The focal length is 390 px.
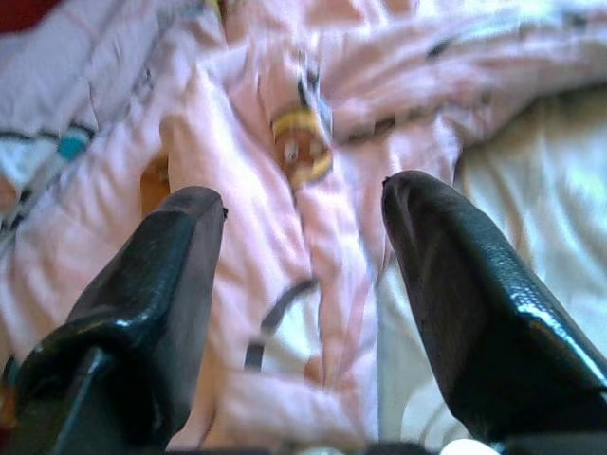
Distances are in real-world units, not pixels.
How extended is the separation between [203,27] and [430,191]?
0.458 metres

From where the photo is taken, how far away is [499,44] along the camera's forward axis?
0.326 metres

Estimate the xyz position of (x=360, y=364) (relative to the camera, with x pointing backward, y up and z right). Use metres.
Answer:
(-0.258, -0.095, 0.042)

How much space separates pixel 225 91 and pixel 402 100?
0.156 meters

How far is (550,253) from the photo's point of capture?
31.9 cm

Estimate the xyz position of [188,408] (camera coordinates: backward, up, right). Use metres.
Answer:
(-0.073, -0.035, -0.021)

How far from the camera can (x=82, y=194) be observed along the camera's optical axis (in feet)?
1.182

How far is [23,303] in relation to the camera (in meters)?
0.331

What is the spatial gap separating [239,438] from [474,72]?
342mm

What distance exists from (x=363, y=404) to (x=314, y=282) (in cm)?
8.8

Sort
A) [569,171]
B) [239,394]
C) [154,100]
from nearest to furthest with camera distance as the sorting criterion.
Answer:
[239,394], [569,171], [154,100]

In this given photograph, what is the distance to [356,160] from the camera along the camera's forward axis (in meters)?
0.332

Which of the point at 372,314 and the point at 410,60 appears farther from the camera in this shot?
the point at 410,60

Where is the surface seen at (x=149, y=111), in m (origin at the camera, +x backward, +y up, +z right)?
(-0.400, 0.121, -0.159)

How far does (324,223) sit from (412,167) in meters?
0.096

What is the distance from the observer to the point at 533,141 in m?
0.365

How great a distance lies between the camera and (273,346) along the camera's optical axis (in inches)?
9.59

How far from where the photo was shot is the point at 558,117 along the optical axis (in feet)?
1.230

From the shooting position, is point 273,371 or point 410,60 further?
point 410,60

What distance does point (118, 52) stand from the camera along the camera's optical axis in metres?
0.424

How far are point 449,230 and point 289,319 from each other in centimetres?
19.8

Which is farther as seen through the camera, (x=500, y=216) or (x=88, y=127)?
(x=88, y=127)

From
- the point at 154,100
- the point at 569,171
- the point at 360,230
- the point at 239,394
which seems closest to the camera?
the point at 239,394
